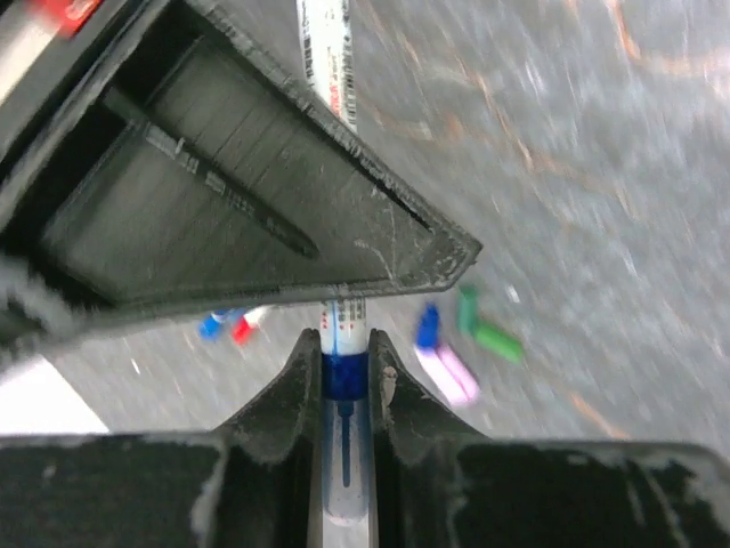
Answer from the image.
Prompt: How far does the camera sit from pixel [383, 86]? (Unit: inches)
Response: About 10.9 in.

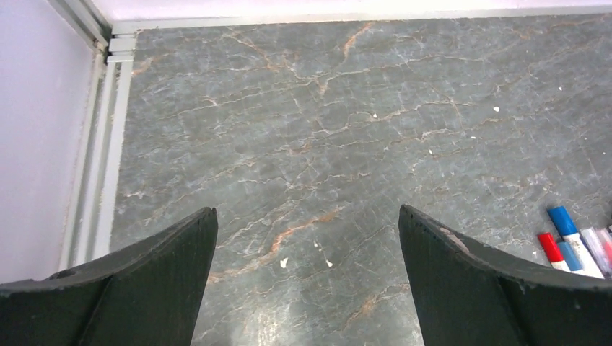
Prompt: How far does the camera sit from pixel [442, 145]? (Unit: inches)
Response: About 14.7 in.

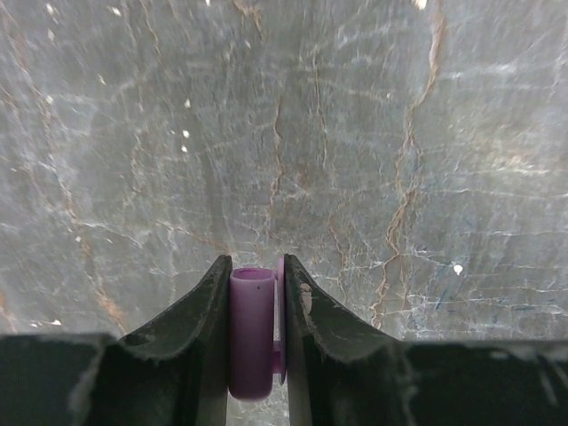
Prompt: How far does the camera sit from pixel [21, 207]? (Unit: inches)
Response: About 8.5 in.

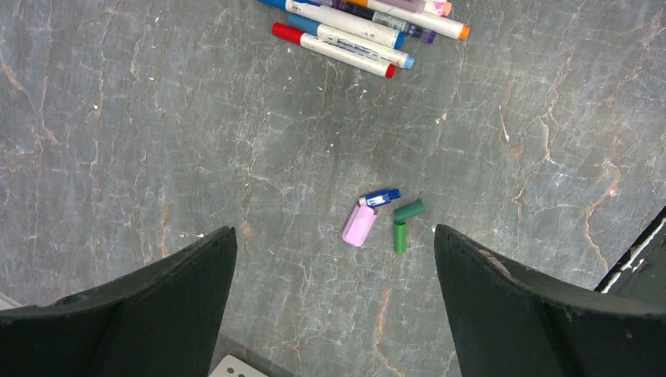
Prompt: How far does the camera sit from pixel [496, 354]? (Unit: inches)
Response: About 3.5 in.

